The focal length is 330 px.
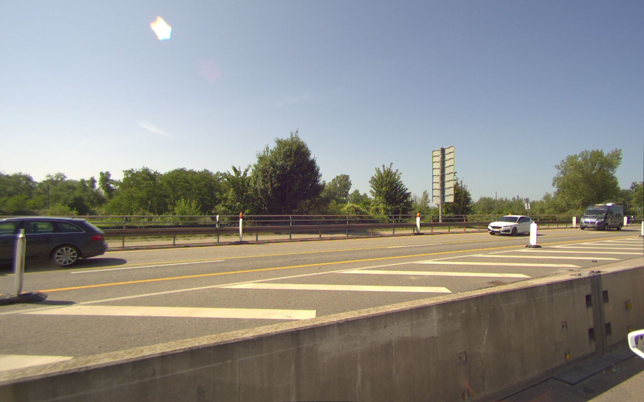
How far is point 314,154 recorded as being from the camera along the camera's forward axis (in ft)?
79.2

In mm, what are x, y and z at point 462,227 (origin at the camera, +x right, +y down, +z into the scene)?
(11388, 1879, 27219)

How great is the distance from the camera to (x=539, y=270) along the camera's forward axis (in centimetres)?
1021

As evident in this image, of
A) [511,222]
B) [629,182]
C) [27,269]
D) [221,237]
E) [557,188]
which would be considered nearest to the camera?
[27,269]

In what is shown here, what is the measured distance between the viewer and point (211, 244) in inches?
579

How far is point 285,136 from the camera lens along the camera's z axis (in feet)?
76.2

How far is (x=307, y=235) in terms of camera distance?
19415 mm

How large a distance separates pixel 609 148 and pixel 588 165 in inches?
188

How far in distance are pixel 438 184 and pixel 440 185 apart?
0.28 m

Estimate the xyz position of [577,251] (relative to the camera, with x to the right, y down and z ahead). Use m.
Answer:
(11.32, 2.06, 14.77)

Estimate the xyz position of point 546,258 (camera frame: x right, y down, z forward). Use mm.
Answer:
(8454, 2015, 12579)

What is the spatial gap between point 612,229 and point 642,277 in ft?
110

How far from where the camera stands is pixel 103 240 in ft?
33.6

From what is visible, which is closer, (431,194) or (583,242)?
(583,242)

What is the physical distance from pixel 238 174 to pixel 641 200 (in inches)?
3201

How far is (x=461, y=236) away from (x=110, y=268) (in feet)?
60.7

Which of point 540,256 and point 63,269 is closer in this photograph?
point 63,269

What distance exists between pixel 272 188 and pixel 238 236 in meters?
6.98

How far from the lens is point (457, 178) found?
3575 centimetres

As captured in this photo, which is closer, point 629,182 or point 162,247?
point 162,247

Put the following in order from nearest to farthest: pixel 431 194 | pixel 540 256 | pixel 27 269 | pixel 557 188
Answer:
pixel 27 269
pixel 540 256
pixel 431 194
pixel 557 188

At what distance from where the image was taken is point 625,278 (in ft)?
13.5

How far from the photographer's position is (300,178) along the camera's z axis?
23.3m
